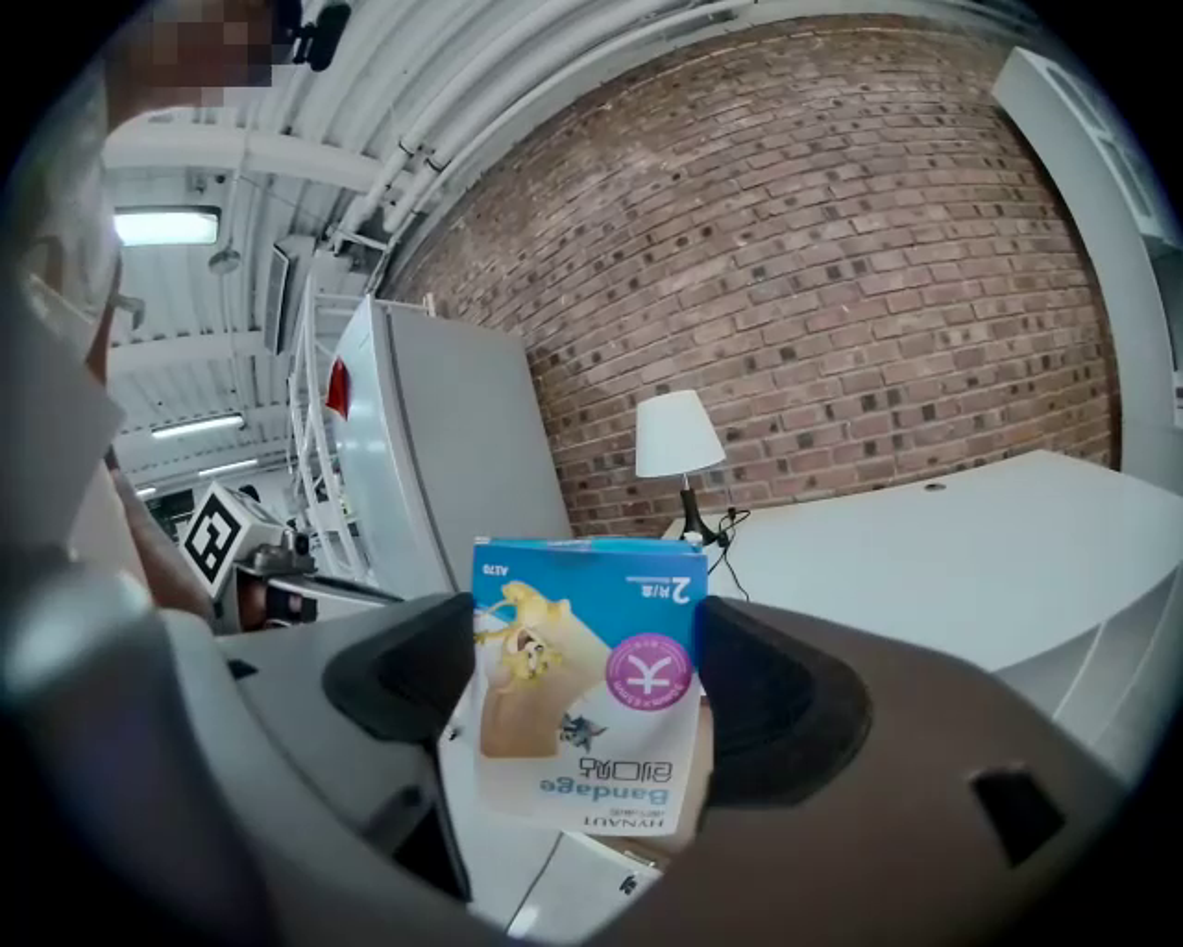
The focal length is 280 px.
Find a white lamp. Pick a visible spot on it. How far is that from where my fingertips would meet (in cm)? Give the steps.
Where the fingertips would meet: pixel (571, 596), depth ≈ 10.7 cm
White lamp: pixel (675, 431), depth ≈ 58.0 cm
Ahead = object depth - fingertip depth = 58.0 - 10.7 = 47.3 cm
Right of the fingertips ≈ 19.3 cm
Down from the fingertips ≈ -12.5 cm
Straight-line distance = sqrt(ahead^2 + right^2 + down^2) = sqrt(47.3^2 + 19.3^2 + (-12.5)^2) = 52.6 cm
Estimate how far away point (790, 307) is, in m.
0.595
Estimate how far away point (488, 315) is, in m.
1.140
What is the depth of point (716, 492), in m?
0.802
